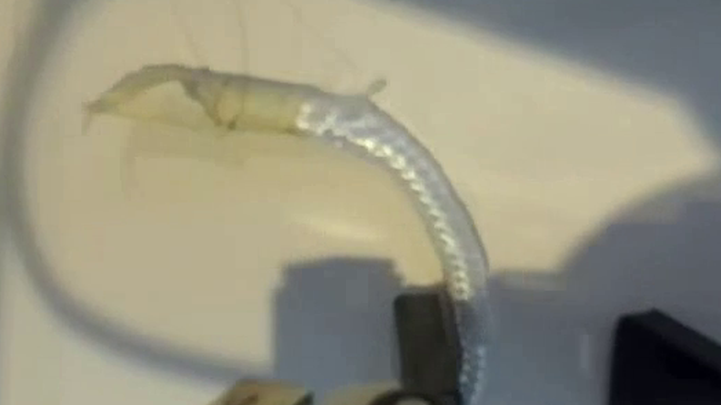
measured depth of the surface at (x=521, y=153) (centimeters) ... 17
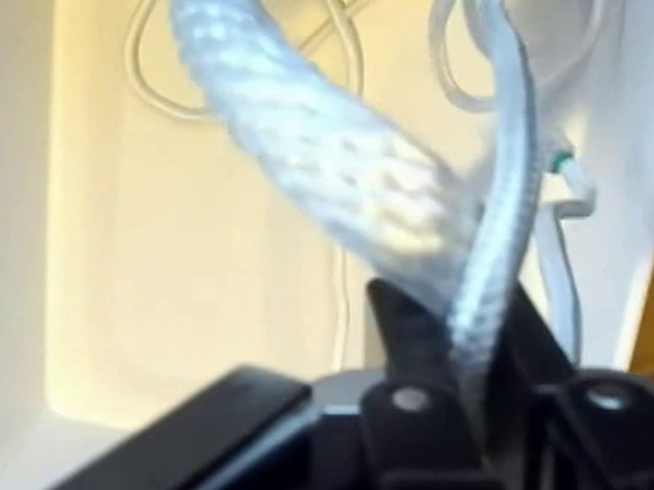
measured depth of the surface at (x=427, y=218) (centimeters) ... 16
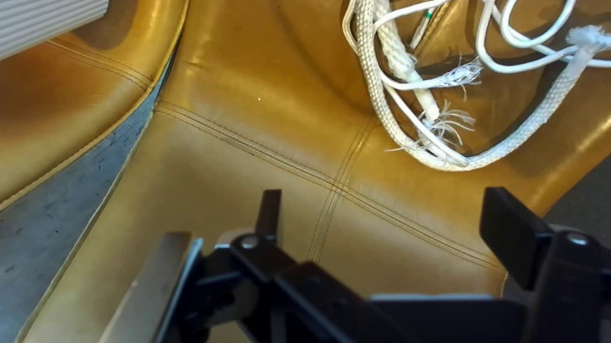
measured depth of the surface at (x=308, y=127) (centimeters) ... 43
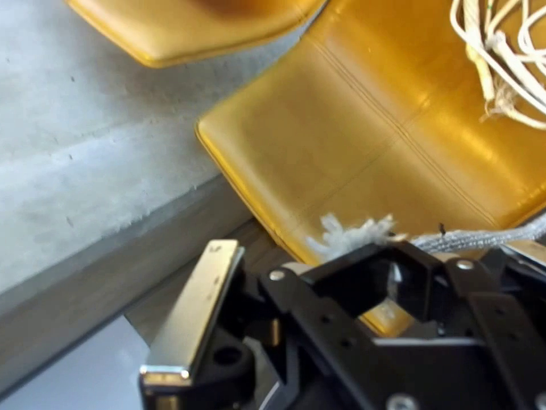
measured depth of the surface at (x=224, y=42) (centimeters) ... 57
